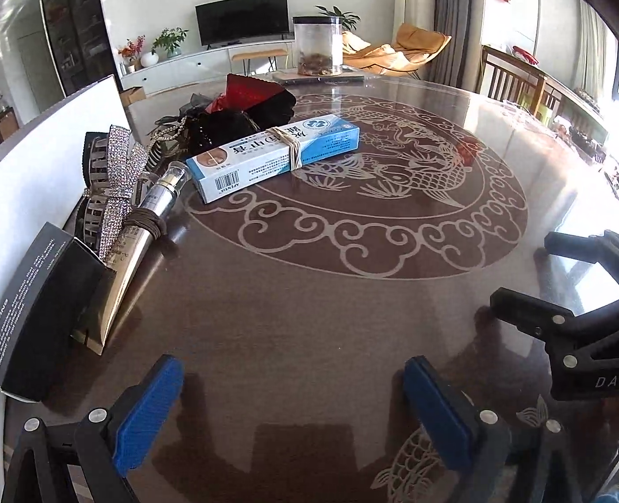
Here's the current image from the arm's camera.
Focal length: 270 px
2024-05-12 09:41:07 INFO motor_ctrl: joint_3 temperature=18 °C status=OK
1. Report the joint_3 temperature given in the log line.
The log gives the joint_3 temperature as 18 °C.
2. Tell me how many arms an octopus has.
An octopus has eight arms.
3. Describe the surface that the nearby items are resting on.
They are on a glossy dark brown tabletop decorated with a pale ornamental pattern.
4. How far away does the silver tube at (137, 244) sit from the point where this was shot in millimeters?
140 millimetres or so.
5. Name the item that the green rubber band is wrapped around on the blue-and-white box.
The band is tan, not green; it's around the box itself.
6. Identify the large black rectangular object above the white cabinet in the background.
A television
